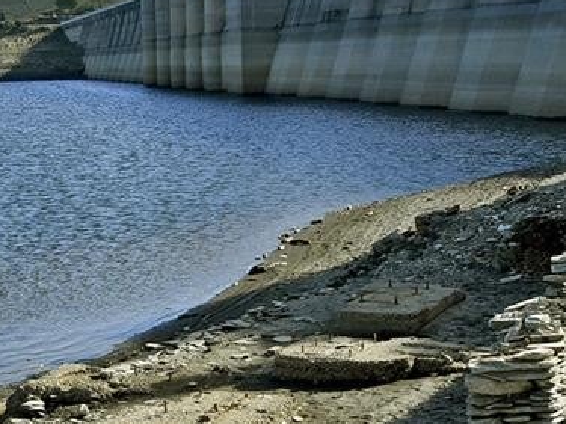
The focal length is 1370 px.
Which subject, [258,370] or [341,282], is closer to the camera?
[258,370]

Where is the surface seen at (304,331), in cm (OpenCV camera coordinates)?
(25, 150, 1721)

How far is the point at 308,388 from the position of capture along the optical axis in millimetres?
14404

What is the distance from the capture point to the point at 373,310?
15.9 metres

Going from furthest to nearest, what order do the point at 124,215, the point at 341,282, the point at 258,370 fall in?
the point at 124,215 > the point at 341,282 > the point at 258,370

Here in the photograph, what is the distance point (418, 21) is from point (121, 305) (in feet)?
157

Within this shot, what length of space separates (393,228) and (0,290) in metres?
8.00

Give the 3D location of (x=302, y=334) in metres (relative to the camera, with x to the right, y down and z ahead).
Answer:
(0.23, 1.52, 17.04)

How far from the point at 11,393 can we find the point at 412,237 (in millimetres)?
8245

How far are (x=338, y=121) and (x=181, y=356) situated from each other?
4784cm

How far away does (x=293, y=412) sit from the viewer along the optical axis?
1340 cm

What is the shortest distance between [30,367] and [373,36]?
58.4m

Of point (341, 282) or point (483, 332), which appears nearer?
point (483, 332)

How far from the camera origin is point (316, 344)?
49.9ft

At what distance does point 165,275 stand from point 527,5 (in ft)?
115

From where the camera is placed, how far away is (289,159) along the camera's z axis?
48775 mm

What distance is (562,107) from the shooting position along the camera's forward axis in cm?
5261

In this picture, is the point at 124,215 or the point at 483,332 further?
the point at 124,215

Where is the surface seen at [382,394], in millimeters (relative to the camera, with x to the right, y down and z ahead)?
(975, 1808, 13629)

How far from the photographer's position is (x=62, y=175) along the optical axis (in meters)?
47.2

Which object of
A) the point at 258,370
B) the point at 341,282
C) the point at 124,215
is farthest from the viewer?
the point at 124,215

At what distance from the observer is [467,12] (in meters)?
64.8

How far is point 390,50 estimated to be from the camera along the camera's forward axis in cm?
7317
